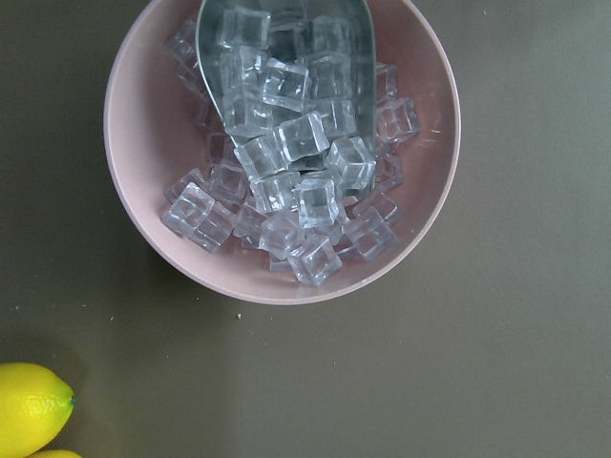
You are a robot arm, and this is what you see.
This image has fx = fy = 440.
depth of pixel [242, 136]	257mm
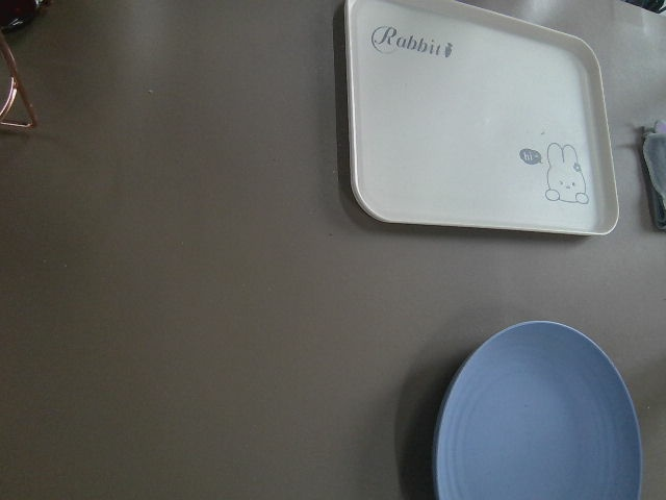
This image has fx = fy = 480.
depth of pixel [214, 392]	329mm
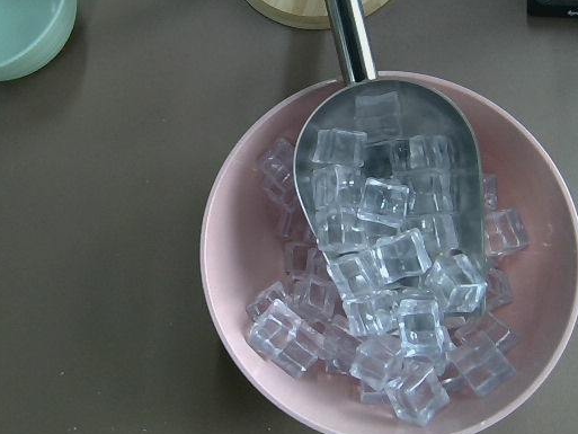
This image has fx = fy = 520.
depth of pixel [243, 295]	325mm
